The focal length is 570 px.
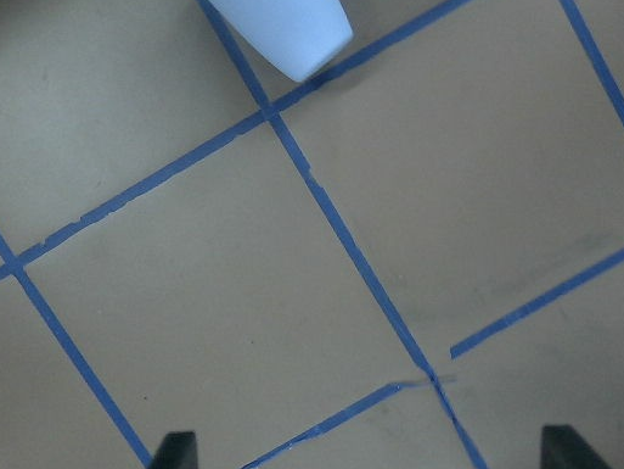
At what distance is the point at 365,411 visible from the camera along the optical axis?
0.466m

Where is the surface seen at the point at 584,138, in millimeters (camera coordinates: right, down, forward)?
(216, -76, 444)

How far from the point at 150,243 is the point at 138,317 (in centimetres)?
6.1

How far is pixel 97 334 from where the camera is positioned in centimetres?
45.9

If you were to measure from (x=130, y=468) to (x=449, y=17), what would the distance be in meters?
0.445

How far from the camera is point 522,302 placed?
457 millimetres

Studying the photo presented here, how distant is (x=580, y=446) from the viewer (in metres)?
0.129

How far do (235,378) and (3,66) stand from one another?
303 millimetres

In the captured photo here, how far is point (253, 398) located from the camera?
0.465 metres

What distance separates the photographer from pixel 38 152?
0.444m

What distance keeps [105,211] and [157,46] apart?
0.134 m

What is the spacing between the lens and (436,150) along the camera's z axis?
444 millimetres

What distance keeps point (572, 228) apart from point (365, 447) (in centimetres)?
24.7

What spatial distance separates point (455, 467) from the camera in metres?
0.472

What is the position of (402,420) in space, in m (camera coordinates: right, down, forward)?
(0.075, 0.155, 0.467)

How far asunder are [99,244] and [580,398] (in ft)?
1.359

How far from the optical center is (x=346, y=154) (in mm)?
445

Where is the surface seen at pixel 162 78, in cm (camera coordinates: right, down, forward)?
(-11.5, -12.0, 43.8)
